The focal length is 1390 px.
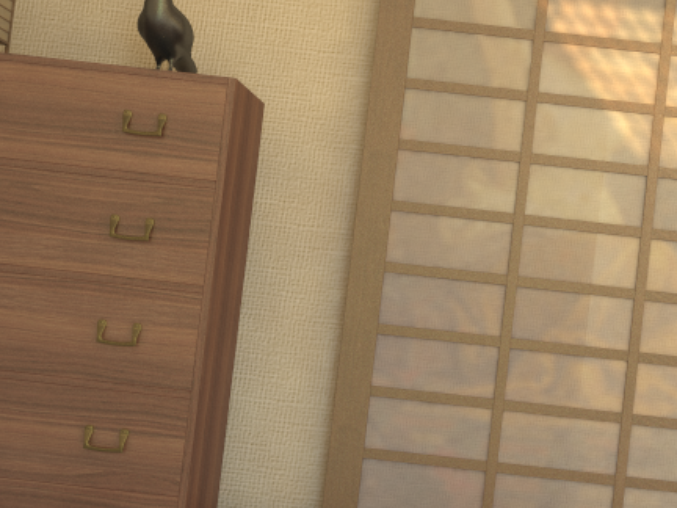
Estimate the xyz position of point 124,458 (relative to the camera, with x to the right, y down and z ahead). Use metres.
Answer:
(-0.54, 0.52, 3.63)

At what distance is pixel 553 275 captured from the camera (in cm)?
399

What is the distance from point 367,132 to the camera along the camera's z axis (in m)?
4.08

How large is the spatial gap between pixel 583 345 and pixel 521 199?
1.51 ft

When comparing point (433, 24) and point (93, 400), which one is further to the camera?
point (433, 24)

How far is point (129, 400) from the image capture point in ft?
11.9

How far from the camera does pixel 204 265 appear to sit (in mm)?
3629

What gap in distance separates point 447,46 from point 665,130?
68 centimetres

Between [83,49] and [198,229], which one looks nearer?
[198,229]

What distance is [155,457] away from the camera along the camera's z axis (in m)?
3.62

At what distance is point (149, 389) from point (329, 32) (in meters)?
1.26

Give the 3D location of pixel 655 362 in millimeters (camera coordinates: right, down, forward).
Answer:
(913, 315, 3934)

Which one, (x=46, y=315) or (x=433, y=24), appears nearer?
(x=46, y=315)

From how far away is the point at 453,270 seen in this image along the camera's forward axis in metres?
4.03

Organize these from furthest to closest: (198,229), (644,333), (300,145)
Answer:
(300,145), (644,333), (198,229)

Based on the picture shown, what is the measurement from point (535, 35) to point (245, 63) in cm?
88

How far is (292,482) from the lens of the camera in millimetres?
4158

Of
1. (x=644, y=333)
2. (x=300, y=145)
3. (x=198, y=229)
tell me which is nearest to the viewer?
(x=198, y=229)

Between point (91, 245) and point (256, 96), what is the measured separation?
0.63 m

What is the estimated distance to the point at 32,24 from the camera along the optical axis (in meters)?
4.34

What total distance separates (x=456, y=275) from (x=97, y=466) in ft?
3.71

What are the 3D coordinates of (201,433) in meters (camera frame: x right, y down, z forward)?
(-0.35, 0.47, 3.69)

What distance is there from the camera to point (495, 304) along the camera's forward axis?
158 inches
